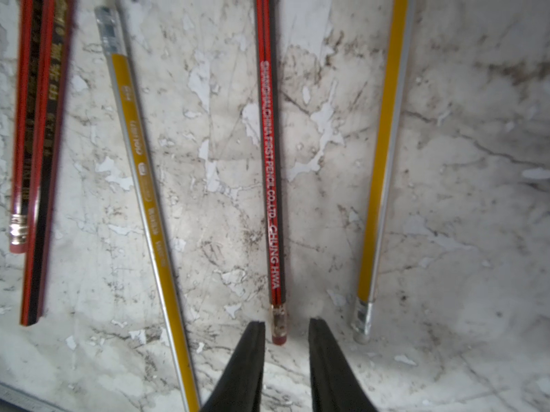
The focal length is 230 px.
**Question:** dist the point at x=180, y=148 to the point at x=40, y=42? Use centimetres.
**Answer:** around 6.3cm

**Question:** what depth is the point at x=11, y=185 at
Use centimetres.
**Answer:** around 10.4cm

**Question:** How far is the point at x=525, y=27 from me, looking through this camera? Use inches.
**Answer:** around 2.8in

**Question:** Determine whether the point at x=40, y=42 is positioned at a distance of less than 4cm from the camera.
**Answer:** no

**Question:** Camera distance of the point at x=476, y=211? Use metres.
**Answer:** around 0.086m

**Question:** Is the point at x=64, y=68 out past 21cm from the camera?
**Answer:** no

